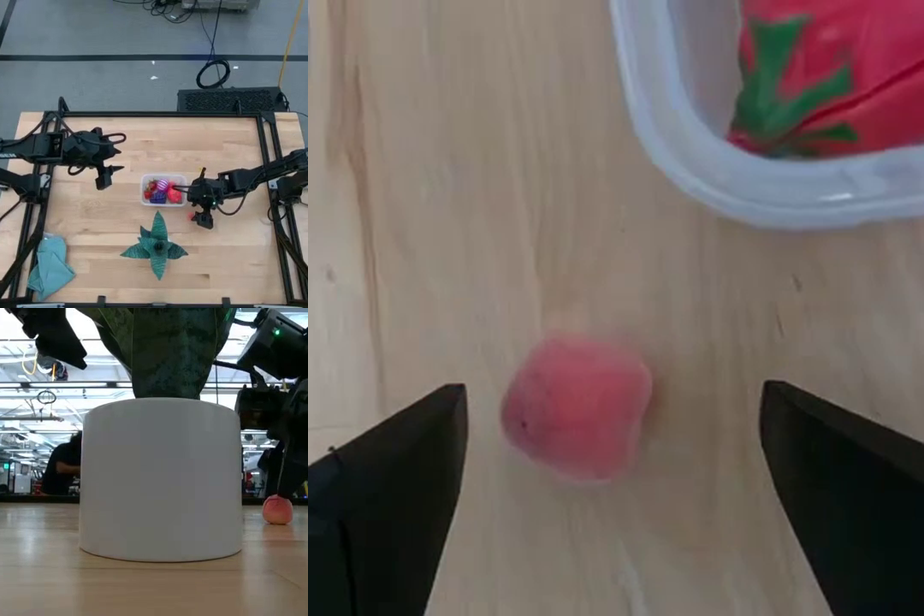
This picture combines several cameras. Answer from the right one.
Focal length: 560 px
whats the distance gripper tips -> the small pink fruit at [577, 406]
approx 0.007 meters

